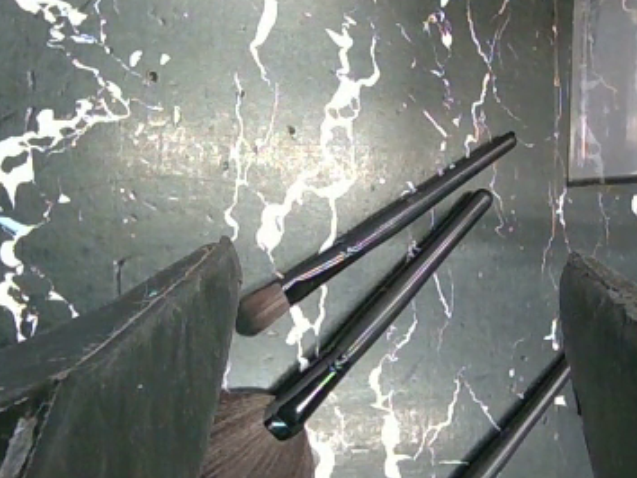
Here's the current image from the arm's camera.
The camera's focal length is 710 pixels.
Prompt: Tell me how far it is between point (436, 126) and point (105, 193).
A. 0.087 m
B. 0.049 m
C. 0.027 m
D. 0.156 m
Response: D

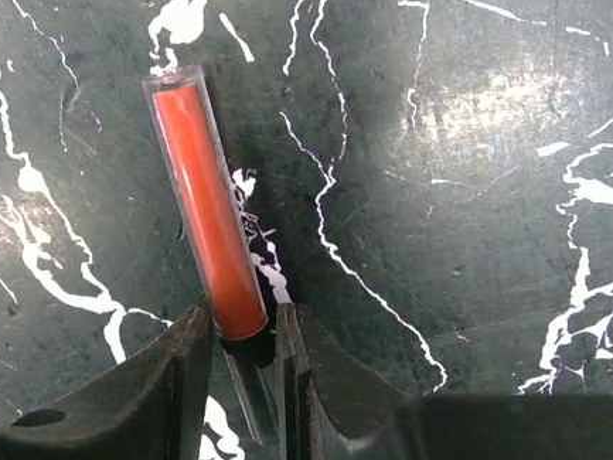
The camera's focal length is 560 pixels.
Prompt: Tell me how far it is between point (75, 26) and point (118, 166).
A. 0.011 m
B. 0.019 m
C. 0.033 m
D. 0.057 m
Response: C

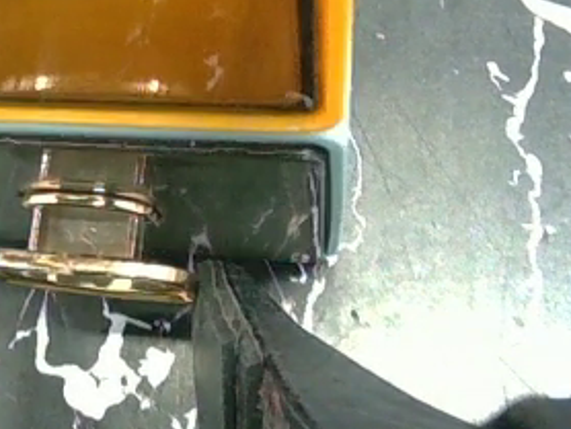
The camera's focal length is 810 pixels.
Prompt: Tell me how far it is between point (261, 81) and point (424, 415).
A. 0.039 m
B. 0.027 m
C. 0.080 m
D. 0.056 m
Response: A

